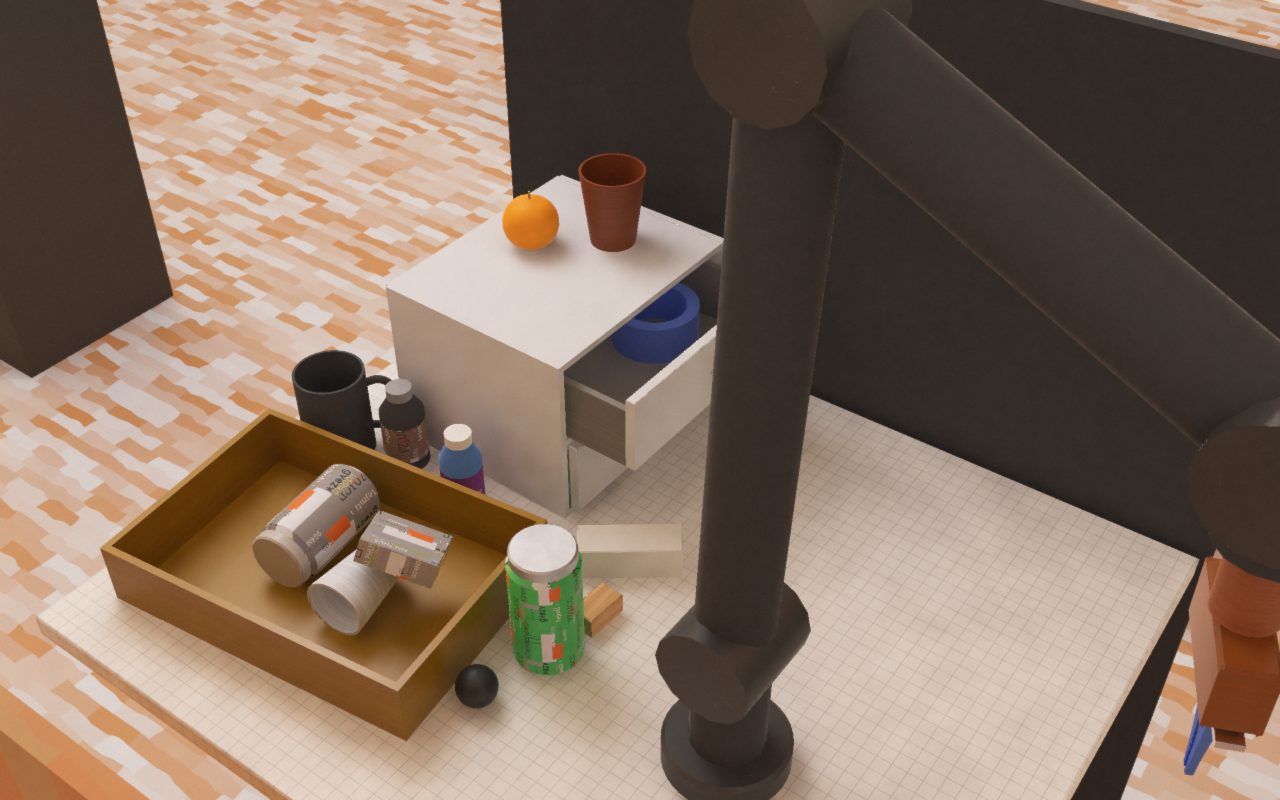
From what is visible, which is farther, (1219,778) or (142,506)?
(142,506)

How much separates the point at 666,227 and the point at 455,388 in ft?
1.04

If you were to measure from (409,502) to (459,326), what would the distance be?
212mm

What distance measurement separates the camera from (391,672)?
137.1cm

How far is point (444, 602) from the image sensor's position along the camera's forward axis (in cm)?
144.4

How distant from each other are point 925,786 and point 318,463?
2.511ft

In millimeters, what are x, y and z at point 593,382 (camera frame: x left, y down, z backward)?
(53, -20, -1556)

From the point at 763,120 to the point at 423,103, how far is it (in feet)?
12.10

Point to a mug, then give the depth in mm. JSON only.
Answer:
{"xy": [341, 405], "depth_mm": 1556}

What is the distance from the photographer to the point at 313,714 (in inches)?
52.54

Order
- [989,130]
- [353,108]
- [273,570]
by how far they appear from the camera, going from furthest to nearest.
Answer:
[353,108], [273,570], [989,130]

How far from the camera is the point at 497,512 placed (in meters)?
1.46

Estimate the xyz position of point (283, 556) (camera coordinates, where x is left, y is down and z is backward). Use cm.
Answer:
(37.1, 16.3, -142.2)

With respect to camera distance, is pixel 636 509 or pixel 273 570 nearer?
pixel 273 570

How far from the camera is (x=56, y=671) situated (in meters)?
2.55

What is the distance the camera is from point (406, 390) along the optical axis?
1.55 m

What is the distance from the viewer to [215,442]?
3.06 meters

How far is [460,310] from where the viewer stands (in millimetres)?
1493
